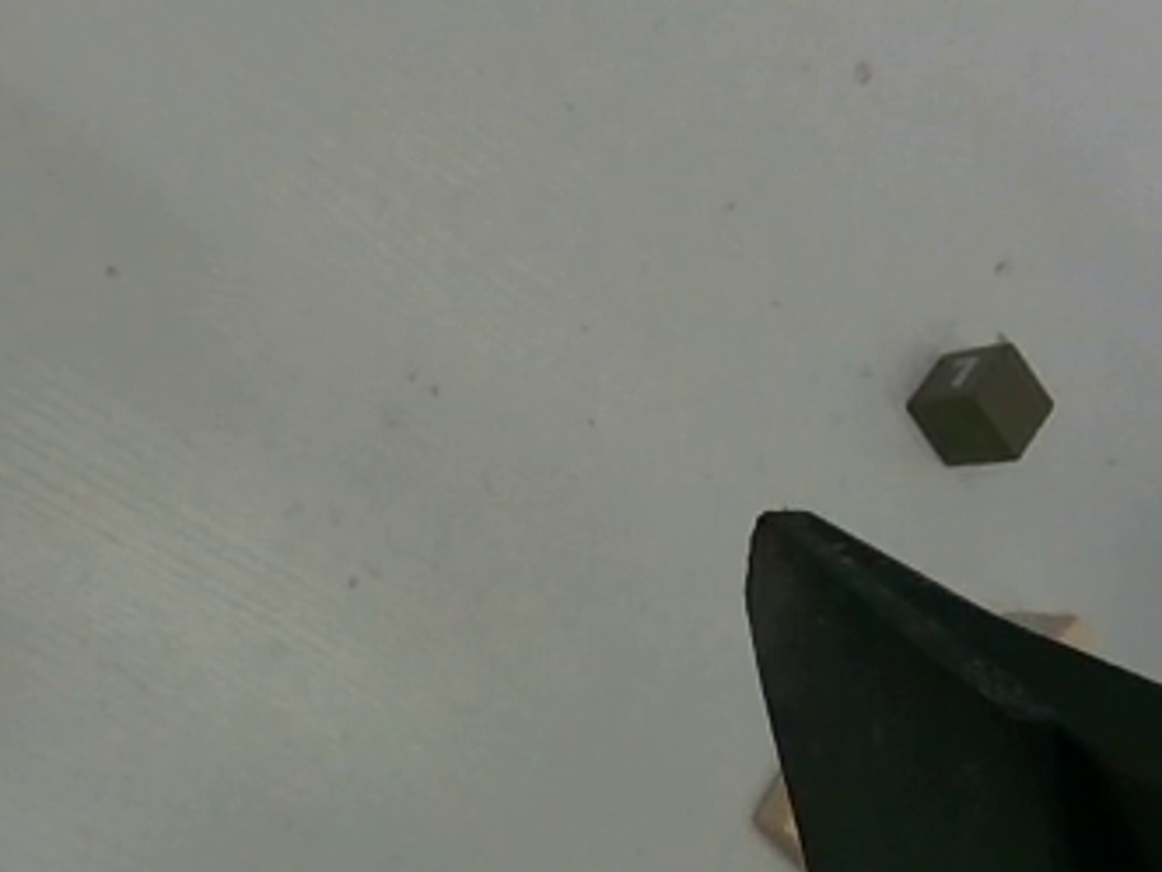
How wide is the dark grey-brown cube where the fingers would close on it, in cm? Answer in JSON.
Answer:
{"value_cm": 3.8}
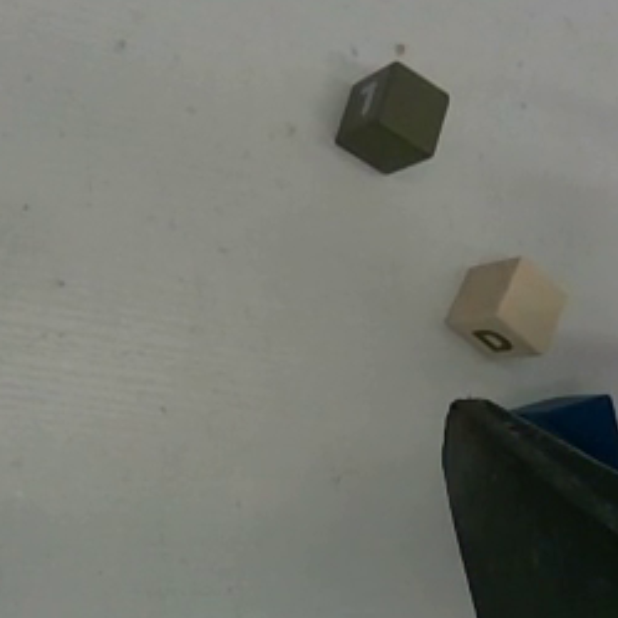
How wide is the beige cube located at [510, 301] where the fingers would close on it, in cm? Answer in JSON.
Answer:
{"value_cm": 4.2}
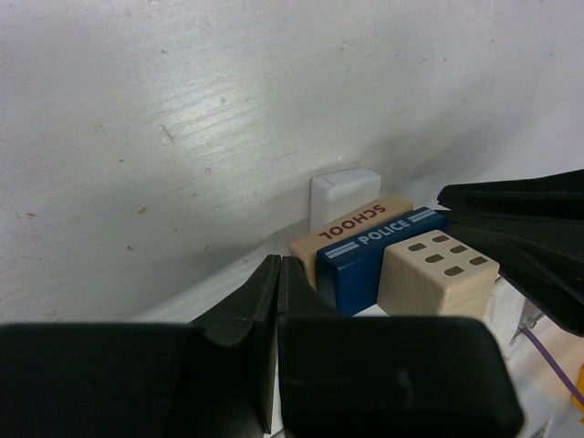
How wide is the white block located at [339, 192] where the fingers would close on it, in cm? Answer in JSON.
Answer:
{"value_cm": 2.2}
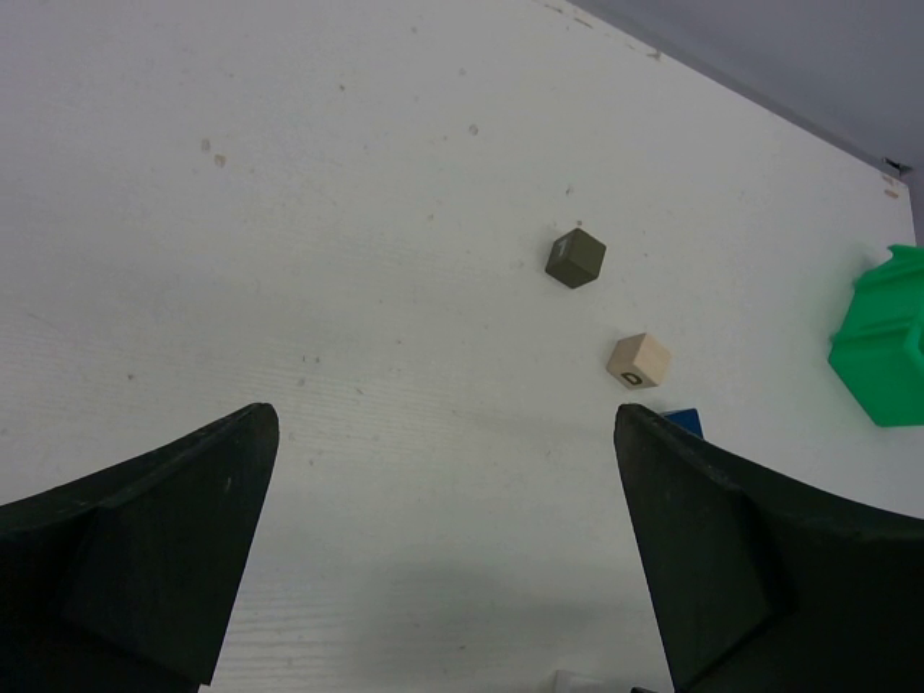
How wide is the dark cube located at [575, 260] where the fingers would close on it, in cm? Answer in JSON.
Answer:
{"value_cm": 4.1}
